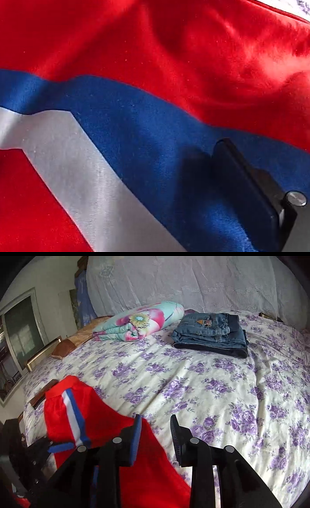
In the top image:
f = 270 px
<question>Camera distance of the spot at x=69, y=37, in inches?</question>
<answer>5.3 in</answer>
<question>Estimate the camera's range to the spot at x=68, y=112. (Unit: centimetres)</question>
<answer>11.3 cm</answer>
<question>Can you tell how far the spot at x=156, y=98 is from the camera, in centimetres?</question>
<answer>12.9 cm</answer>
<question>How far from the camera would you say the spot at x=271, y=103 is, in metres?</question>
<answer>0.146 m</answer>
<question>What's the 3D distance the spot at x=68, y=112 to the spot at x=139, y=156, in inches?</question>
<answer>1.4 in</answer>
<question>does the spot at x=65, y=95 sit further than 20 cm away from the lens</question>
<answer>No</answer>
